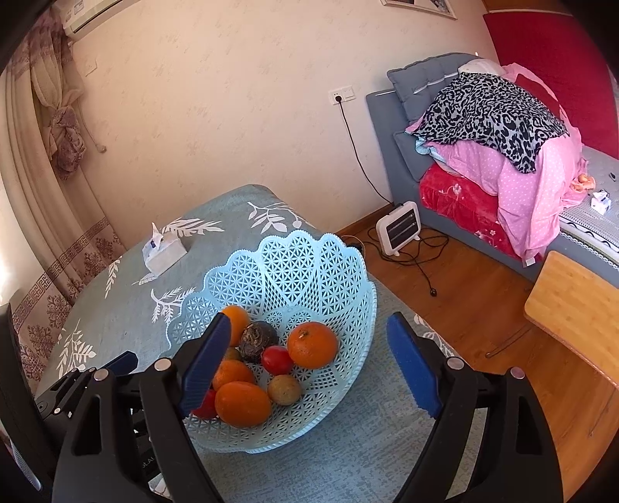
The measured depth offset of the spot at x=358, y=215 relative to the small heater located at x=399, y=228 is 0.32 m.
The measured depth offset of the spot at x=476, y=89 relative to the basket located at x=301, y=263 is 0.55 m.
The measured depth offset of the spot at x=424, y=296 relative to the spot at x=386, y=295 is 0.80 m.
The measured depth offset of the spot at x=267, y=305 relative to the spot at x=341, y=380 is 0.12 m.
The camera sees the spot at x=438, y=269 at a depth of 1.11 m.
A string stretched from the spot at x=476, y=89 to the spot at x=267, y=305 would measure 1.45 m.
